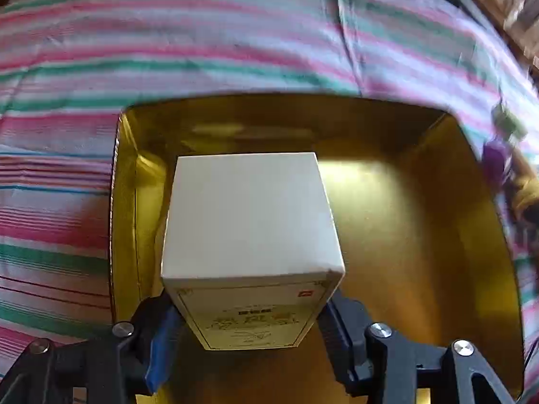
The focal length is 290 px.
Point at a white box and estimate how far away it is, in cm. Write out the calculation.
Position in the image: (250, 256)
Opposite edges: (162, 253), (339, 249)
Size in pixels = √((339 - 162)² + (253 - 249)²) = 177 px
True size ≈ 5.1 cm
Distance = focal length · true size / size in pixels = 290 · 5.1 / 177 = 8.4 cm
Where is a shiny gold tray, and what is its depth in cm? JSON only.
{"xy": [428, 263], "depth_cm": 21.3}
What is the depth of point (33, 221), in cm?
17.5
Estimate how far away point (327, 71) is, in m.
0.275
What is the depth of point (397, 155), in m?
0.249
